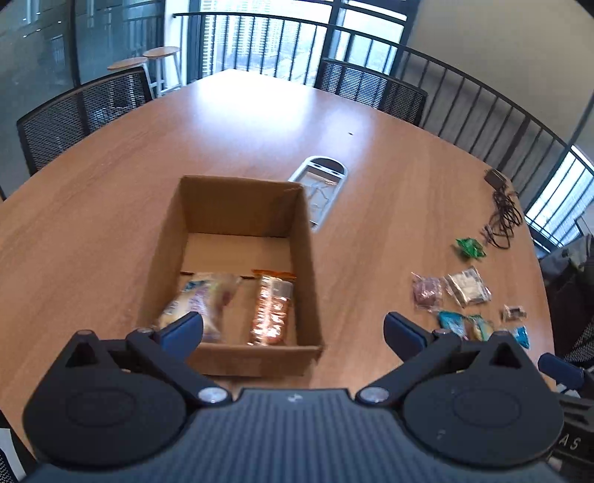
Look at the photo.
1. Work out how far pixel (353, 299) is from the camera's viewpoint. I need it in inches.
~14.2in
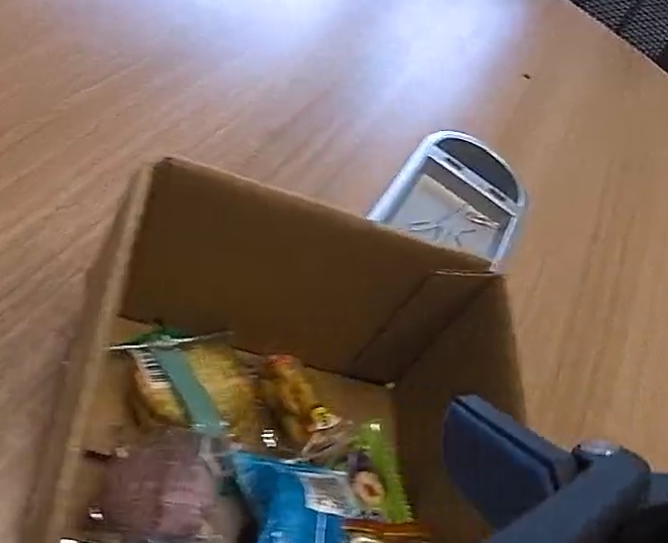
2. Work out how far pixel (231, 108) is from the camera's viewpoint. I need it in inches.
~18.5in
